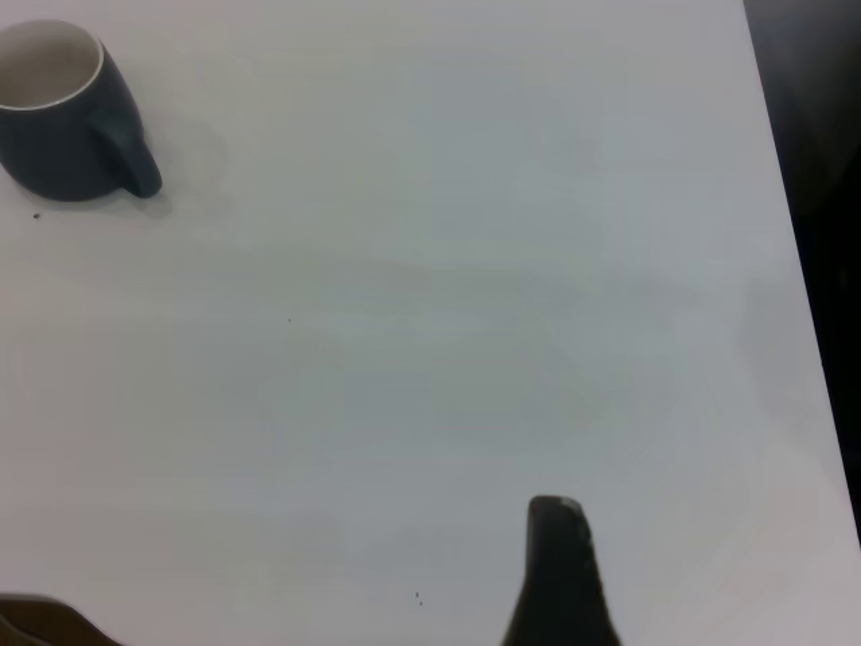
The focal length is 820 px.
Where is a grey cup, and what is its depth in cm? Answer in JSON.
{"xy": [61, 127], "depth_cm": 49.4}
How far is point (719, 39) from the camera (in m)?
0.660
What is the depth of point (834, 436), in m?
0.507
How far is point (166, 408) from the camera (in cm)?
49.7
